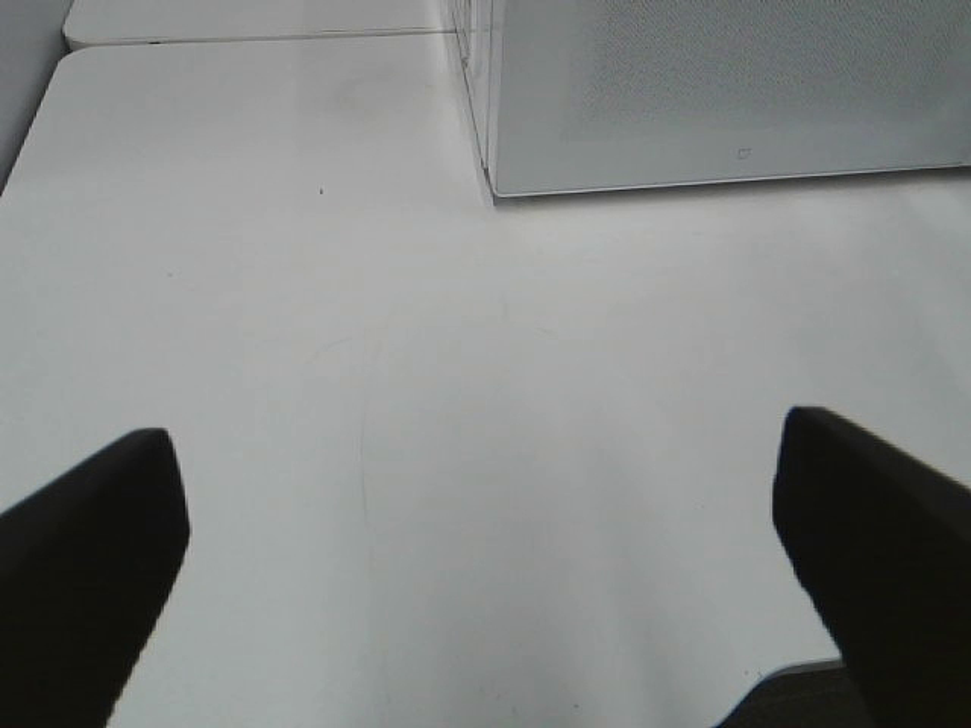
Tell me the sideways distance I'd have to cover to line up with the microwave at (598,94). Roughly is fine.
3 in right, more or less.
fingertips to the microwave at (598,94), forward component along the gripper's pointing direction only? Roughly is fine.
The microwave at (598,94) is 15 in ahead.
